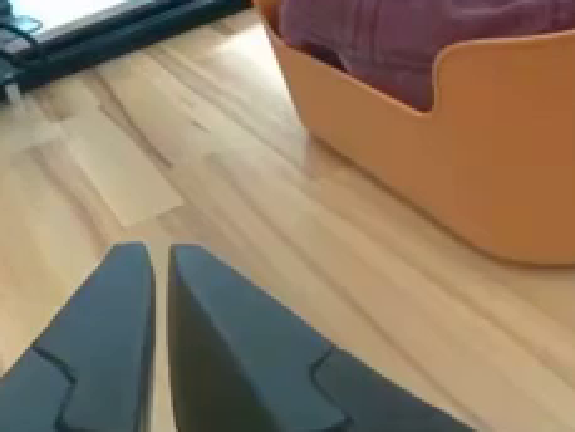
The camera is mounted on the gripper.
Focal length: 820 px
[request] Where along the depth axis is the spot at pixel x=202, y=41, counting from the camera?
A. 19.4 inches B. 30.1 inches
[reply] B
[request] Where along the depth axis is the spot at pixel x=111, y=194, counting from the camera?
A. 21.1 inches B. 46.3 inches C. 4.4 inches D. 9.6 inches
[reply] A
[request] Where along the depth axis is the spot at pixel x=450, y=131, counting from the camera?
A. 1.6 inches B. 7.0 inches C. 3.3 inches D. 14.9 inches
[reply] D
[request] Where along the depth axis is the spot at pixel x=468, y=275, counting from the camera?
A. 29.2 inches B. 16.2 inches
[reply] B
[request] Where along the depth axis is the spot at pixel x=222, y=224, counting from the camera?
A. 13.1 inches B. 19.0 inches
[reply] B
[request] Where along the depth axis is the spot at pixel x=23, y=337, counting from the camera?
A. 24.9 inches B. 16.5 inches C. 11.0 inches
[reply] B
